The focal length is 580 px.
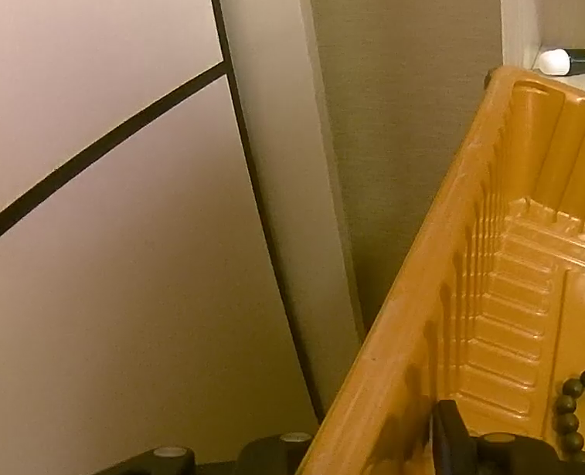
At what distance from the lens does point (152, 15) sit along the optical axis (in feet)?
1.14

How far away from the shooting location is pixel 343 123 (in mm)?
476

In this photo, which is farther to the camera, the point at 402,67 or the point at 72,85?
the point at 402,67

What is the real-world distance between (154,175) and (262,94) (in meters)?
0.12

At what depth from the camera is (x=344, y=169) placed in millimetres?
502

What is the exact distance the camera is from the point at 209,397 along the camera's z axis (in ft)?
1.47

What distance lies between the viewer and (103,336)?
13.55 inches

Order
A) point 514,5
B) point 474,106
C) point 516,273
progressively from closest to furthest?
point 516,273, point 514,5, point 474,106

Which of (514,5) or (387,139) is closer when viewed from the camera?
(514,5)

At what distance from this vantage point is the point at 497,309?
0.23m

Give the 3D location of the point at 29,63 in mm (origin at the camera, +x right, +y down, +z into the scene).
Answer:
(-142, -92, 275)

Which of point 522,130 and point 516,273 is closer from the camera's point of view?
point 516,273

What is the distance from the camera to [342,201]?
48.8cm

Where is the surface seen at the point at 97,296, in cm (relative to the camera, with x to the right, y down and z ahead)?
(-12.0, 3.4, 33.8)

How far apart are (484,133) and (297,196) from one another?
280 millimetres

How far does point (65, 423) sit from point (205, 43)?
271 millimetres

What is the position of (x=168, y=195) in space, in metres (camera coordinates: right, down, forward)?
(-0.085, -0.029, 0.388)

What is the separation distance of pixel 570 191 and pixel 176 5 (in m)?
0.28

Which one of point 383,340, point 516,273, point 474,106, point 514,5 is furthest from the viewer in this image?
point 474,106

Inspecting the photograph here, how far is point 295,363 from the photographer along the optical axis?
1.869 feet

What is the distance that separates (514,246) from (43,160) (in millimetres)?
248

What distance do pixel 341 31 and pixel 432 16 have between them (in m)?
0.07

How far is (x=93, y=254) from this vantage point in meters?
0.33
